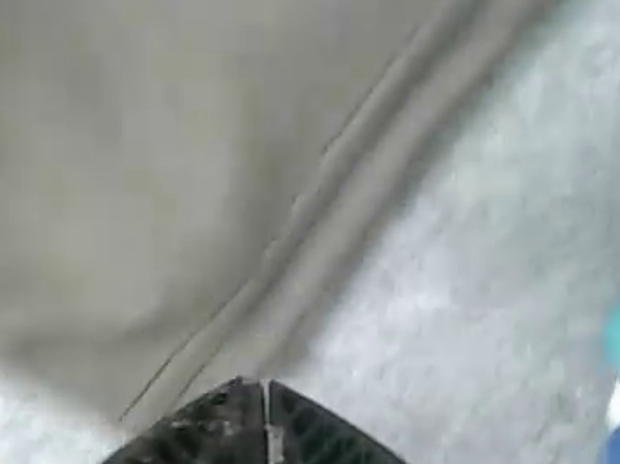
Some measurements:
Operator: The surface at (146,326) — depth, in cm?
Robot: 18.1
Operator: For this image, determine the depth of the surface at (597,80). Give it in cm.
Robot: 15.7
Operator: Assess if the surface at (403,371) is at a larger distance from the camera than the surface at (480,18).
Robot: yes
Operator: Roughly how far is the surface at (597,80) from the surface at (480,18) in the actual scene, in cm?
Robot: 2.6
Operator: What's the camera depth reading for the surface at (599,415), in cm?
Robot: 18.5
Operator: Along the viewing direction, how far away is the surface at (183,353), in cm?
Robot: 18.3
Operator: Give an estimate of the distance between the surface at (183,353) and the surface at (213,342). Give it in cm.
Robot: 0.8
Operator: How much distance separates the camera from the surface at (213,342), in cm?
Robot: 18.2
